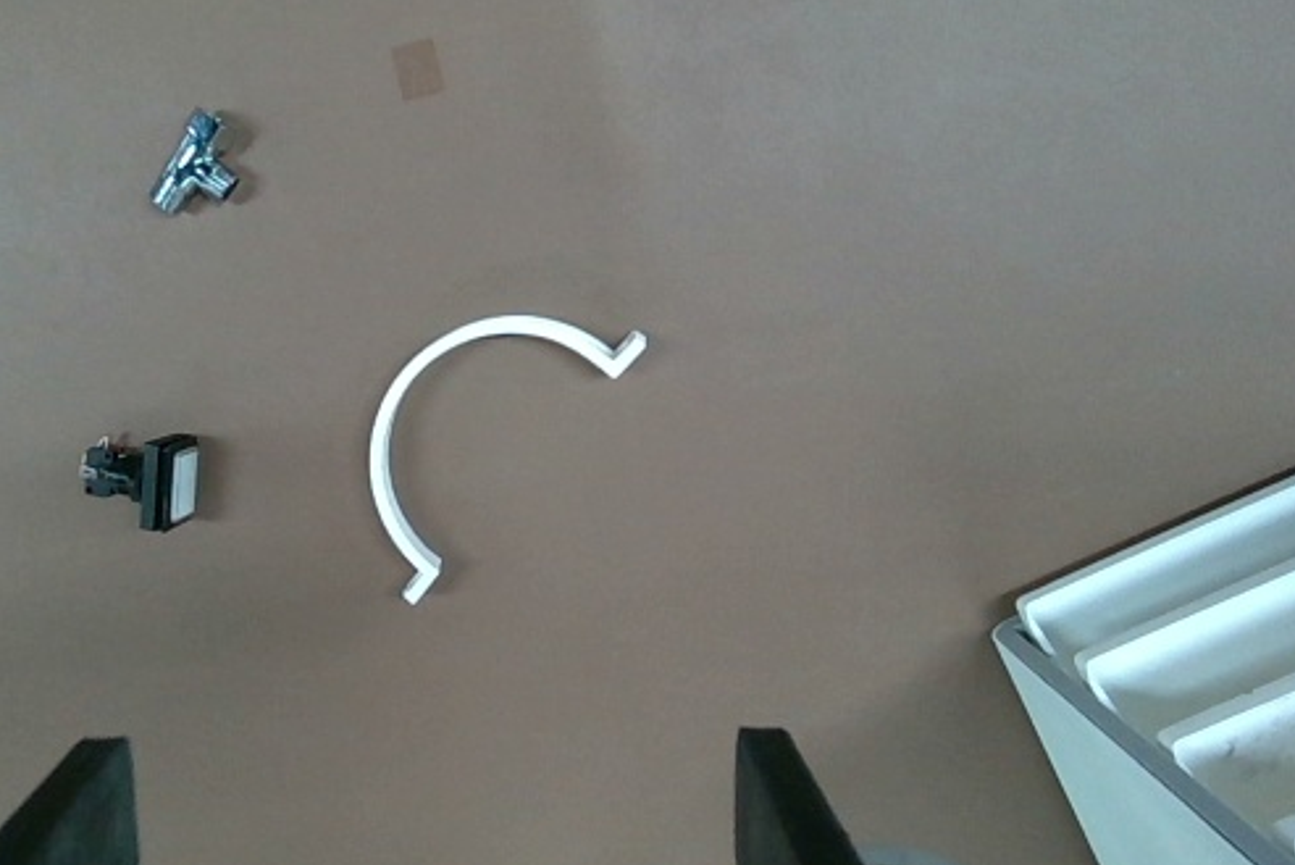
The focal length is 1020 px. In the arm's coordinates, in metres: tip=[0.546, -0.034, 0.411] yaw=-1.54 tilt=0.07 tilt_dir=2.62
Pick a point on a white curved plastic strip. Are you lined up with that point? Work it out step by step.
White curved plastic strip: at (516, 324)
Spot straight below the gripper: (513, 371)
Gap right in the image ~ 0.002 m
Gap up in the image ~ 0.027 m
Image right, in the arm's axes = (cos(yaw), sin(yaw)) = (cos(-1.54), sin(-1.54)) = (0.031, -1.000)
Image up, in the arm's axes = (-sin(yaw), cos(yaw)) = (1.000, 0.031)
Move = gap right * image right + gap up * image up = 0.002 * (0.031, -1.000) + 0.027 * (1.000, 0.031) = (0.027, -0.001) m
Goal = tip + move = (0.546, -0.034) + (0.027, -0.001) = (0.573, -0.035) m
Distance to move = sqrt(0.027**2 + (-0.001)**2) = 0.027 m
Lined up (within 0.02 m)? 0.027 >= 0.02, so no
